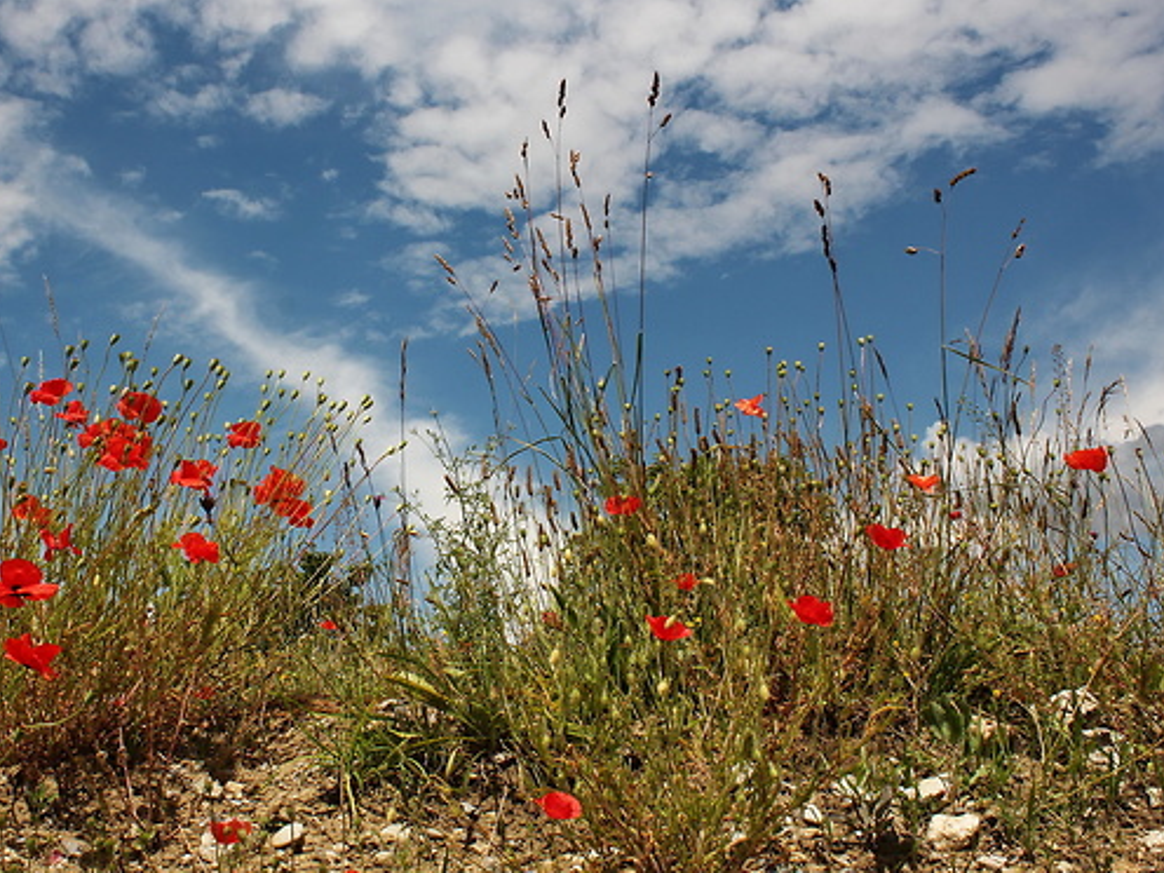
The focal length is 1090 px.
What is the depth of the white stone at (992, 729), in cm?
285.2
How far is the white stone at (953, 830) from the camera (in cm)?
251.4
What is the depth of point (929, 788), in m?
2.672
